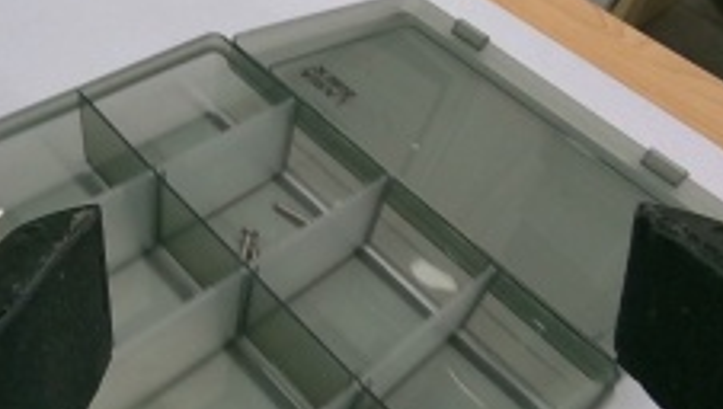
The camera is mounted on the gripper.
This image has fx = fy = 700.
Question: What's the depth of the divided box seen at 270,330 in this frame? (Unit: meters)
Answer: 0.217 m

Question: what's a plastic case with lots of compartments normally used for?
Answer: it's used for storing and sorting small parts like screws.

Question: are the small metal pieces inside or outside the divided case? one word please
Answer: inside

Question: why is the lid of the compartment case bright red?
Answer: the lid isn't red, it's a see-through grayish green.

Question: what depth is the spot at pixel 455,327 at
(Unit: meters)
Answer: 0.244 m

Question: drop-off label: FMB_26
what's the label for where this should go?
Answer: it's FMB_26

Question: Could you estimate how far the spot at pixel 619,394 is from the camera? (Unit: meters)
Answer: 0.255 m

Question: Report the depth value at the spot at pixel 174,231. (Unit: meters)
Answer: 0.235 m

